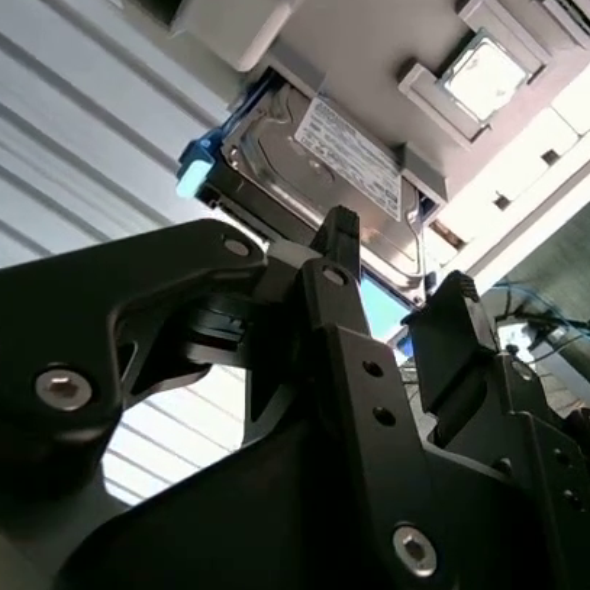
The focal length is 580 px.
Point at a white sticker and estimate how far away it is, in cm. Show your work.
Pixel: (323, 132)
Edges: (304, 116), (401, 195)
Span in the image = √((401 - 304)² + (195 - 116)²) = 125 px
Actual span ≈ 6.1 cm
Depth = focal length × actual span / span in the image = 580 × 6.1 / 125 = 28.3 cm
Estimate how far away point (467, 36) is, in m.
0.308
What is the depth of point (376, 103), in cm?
32.9
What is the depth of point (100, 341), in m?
0.074
